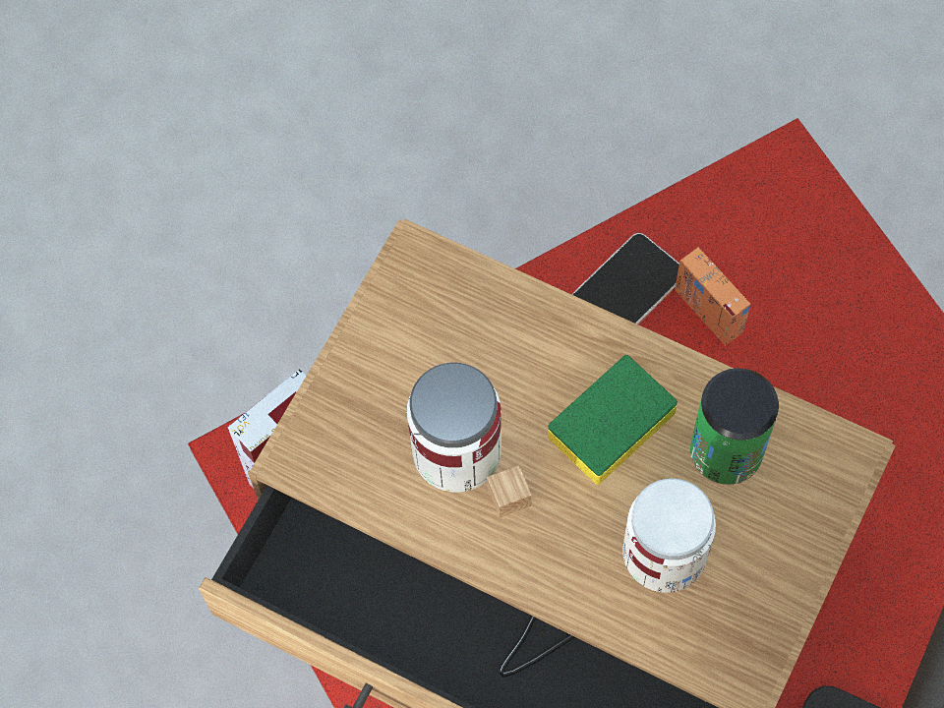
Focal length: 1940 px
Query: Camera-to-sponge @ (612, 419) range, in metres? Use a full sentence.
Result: The camera is separated from the sponge @ (612, 419) by 1.75 meters.
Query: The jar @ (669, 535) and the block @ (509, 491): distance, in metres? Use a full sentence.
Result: The straight-line distance between the jar @ (669, 535) and the block @ (509, 491) is 0.17 meters.
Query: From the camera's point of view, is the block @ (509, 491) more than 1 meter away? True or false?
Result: True
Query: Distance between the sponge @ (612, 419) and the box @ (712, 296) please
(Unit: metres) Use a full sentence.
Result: The segment joining the sponge @ (612, 419) and the box @ (712, 296) has a length of 0.38 meters.
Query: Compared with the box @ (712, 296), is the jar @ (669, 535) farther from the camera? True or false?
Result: False
